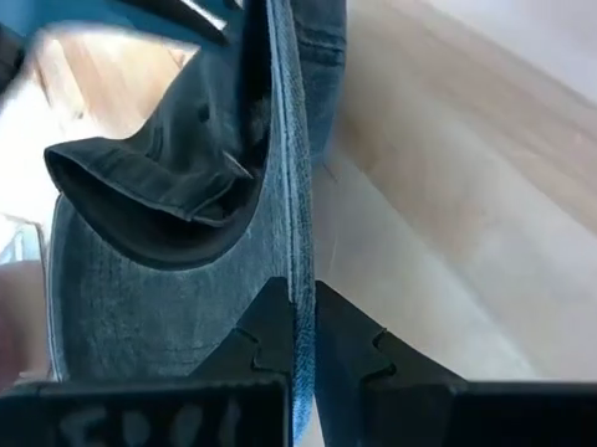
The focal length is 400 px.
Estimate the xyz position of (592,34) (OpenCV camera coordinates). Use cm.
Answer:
(10.6, -6.9, 15.4)

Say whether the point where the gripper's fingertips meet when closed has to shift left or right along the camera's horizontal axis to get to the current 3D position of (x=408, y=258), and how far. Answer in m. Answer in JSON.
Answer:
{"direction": "right", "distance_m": 0.044}

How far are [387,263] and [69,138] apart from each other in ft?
0.957

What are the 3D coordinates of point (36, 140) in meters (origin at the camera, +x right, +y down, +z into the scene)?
(-0.243, -0.077, 0.354)

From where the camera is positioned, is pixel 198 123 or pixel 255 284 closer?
pixel 255 284

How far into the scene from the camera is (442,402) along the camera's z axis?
0.042 metres

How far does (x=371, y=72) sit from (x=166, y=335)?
15.3 cm

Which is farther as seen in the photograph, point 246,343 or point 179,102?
point 179,102

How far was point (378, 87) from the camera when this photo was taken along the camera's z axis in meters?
0.192

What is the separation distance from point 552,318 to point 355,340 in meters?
0.105

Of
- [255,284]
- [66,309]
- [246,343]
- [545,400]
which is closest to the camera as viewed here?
[545,400]

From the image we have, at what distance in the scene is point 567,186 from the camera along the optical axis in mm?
149

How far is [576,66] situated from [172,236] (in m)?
0.176

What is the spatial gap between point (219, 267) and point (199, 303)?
0.72 inches

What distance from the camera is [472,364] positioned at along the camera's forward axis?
152 mm

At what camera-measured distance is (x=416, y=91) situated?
183mm

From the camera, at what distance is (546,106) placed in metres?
0.157

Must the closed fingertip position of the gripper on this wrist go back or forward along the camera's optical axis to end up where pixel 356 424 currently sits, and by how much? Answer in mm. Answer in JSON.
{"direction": "back", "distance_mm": 44}

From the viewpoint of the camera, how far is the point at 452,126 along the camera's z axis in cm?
17.2

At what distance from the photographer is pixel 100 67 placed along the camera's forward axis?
322 millimetres

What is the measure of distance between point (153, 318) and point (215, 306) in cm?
3.6

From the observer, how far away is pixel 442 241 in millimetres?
165

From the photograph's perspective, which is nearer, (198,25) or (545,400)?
(545,400)

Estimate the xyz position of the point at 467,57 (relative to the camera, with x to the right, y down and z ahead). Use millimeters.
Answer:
(70, -70, 175)

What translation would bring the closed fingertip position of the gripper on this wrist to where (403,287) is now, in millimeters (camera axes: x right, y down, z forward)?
(42, 6, 59)

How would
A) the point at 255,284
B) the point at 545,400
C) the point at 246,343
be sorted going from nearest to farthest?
the point at 545,400 < the point at 246,343 < the point at 255,284

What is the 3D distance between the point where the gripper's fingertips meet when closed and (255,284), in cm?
3.7
